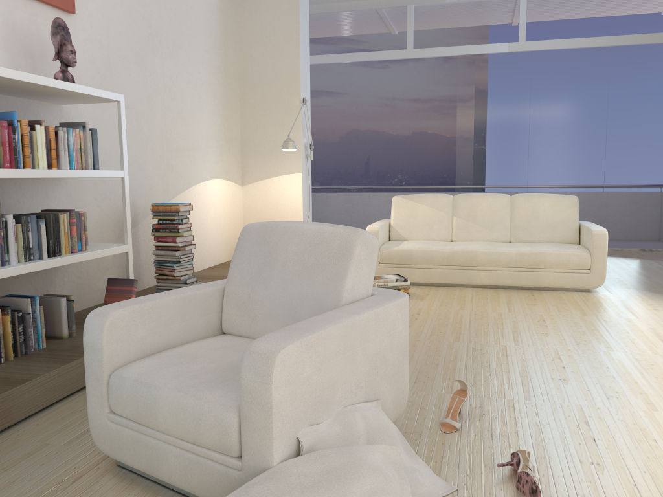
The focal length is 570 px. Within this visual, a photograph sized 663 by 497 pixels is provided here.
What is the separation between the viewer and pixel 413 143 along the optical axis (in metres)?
14.2

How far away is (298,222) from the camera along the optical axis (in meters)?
2.36

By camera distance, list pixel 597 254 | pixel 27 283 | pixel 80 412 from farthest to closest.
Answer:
pixel 597 254, pixel 27 283, pixel 80 412

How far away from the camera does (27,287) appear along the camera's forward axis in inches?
135

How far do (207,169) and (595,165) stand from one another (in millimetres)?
5344

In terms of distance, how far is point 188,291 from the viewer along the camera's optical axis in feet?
7.76

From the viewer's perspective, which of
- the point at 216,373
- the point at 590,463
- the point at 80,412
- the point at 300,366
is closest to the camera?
the point at 300,366

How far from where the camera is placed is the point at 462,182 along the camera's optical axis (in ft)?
27.4

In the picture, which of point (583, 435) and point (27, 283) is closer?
point (583, 435)

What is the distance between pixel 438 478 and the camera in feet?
6.40

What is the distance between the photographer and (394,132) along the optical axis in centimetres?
1397

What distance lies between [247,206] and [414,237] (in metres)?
1.91

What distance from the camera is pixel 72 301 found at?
3.20m

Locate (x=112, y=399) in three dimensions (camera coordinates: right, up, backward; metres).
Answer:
(-0.77, -0.53, -2.01)

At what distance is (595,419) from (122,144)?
299cm

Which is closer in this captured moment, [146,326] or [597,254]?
[146,326]

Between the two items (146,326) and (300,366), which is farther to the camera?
(146,326)

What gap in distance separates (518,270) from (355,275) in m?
3.47

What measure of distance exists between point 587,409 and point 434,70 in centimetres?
1286

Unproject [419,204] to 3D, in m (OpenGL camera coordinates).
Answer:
(0.92, 0.46, -6.03)

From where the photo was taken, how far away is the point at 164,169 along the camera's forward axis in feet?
16.0

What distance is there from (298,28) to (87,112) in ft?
9.46

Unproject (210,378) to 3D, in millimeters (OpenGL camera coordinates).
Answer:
(-398, -428, -1883)
